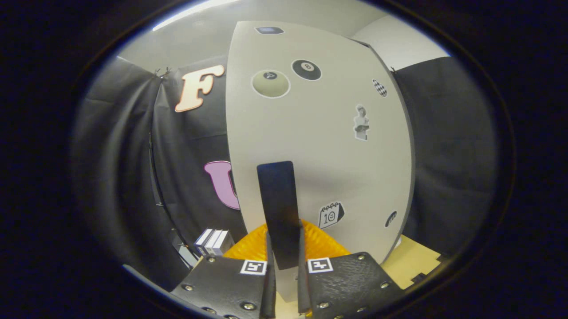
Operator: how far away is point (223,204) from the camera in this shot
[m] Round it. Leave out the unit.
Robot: 0.66
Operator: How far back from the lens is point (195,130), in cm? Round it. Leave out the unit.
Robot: 61
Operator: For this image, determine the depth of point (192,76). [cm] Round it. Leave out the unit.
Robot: 57
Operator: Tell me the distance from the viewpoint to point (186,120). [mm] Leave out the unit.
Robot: 593
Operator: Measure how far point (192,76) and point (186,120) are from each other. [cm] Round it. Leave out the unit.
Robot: 34
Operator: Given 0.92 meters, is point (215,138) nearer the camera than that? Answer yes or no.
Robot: yes
